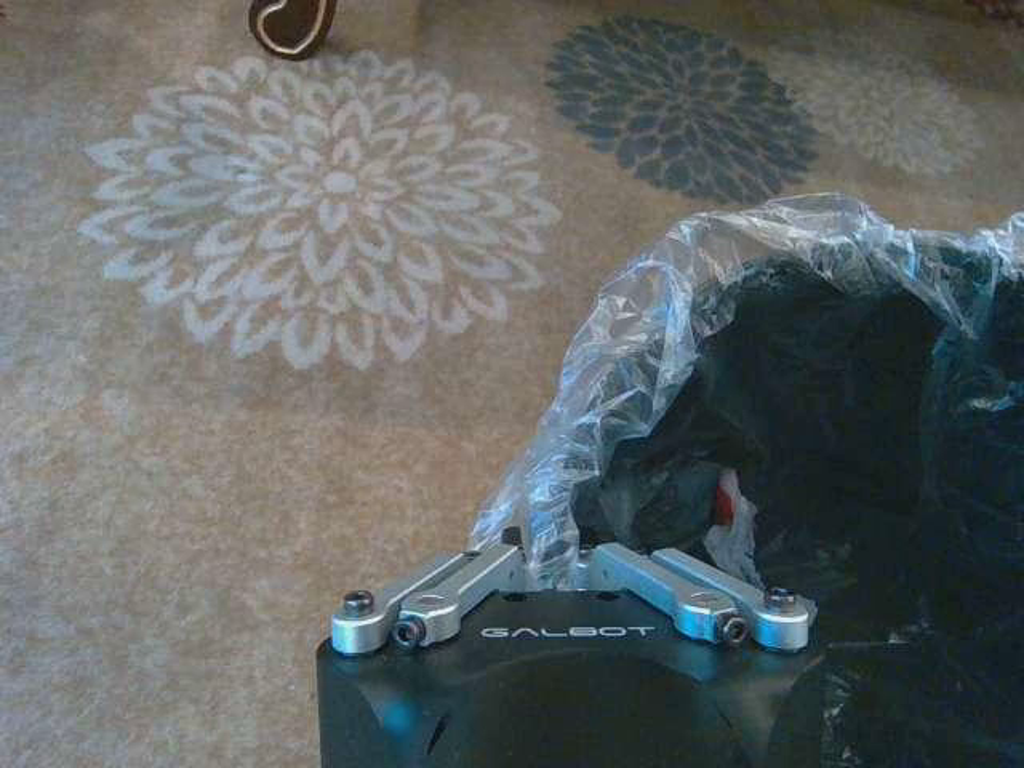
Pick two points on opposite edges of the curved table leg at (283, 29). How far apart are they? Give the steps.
Physical size ≈ 8.7 cm
Endpoints: (250, 29), (328, 29)
Apparent size = 328 − 250 = 78 px
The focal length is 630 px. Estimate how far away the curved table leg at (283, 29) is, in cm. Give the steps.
Depth = focal length × physical size ÷ apparent size = 630 × 8.7 ÷ 78 = 70.3 cm
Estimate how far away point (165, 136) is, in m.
0.626
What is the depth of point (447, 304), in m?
0.592
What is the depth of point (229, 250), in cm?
57.4
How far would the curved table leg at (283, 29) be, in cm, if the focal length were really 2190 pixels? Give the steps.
Depth = focal length × physical size ÷ apparent size = 2190 × 8.7 ÷ 78 = 244.3 cm
